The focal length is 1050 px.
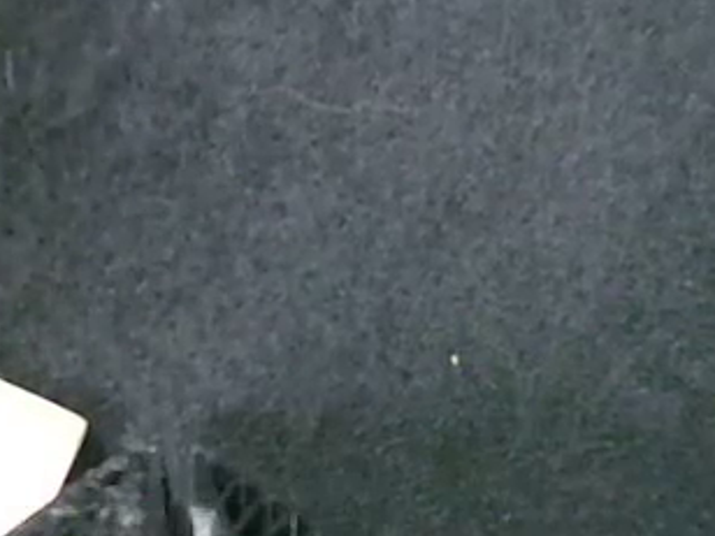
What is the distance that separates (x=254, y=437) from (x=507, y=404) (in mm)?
32

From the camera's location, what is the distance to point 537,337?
13.2 centimetres

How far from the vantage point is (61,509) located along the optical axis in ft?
0.367

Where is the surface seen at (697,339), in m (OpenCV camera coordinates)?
(0.042, 0.009, 0.135)

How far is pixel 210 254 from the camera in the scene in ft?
0.412

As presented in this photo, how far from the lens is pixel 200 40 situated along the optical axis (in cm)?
12.2

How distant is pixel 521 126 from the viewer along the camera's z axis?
0.128 metres

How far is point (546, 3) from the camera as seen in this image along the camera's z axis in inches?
4.99

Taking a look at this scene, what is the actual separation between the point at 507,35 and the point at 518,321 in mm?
34

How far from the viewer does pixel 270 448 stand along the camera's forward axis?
0.426 feet

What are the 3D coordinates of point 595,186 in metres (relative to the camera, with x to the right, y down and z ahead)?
(0.028, -0.010, 0.130)

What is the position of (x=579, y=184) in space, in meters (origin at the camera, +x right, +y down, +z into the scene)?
(0.026, -0.010, 0.130)

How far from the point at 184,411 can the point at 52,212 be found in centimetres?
2.9

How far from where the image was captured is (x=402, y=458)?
0.434ft

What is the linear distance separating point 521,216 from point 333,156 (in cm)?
2.4

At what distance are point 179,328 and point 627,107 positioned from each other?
5.9 centimetres

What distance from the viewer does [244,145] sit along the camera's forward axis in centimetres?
12.4

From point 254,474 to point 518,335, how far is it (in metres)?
0.037
